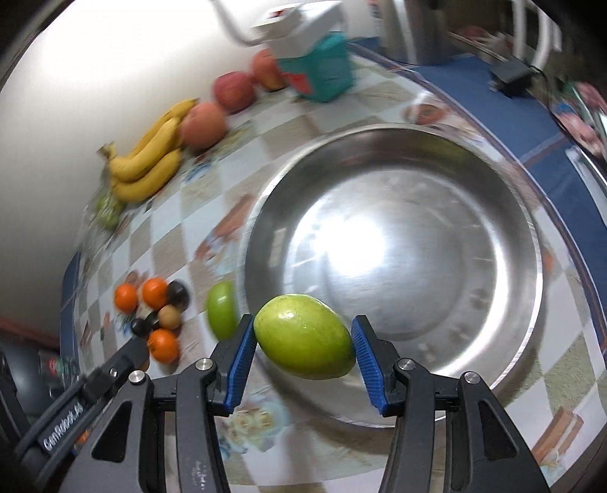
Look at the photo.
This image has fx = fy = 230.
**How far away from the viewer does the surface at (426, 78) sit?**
The z-distance from the camera to the surface at (426, 78) is 8.5 in.

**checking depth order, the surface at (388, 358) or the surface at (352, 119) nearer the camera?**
In the depth comparison of the surface at (388, 358) and the surface at (352, 119), the closer one is the surface at (388, 358).

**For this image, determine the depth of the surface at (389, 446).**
The camera's distance to the surface at (389, 446) comes out to 5.0 in.

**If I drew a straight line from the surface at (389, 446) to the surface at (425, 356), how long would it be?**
Between the surface at (389, 446) and the surface at (425, 356), the distance is 3.1 in.

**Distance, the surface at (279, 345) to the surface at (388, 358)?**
In the real scene, the surface at (279, 345) and the surface at (388, 358) are separated by 1.8 in, point to point.

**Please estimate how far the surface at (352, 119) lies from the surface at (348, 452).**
The surface at (348, 452) lies at a distance from the surface at (352, 119) of about 13.0 in.

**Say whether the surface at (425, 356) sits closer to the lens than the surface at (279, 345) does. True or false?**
false

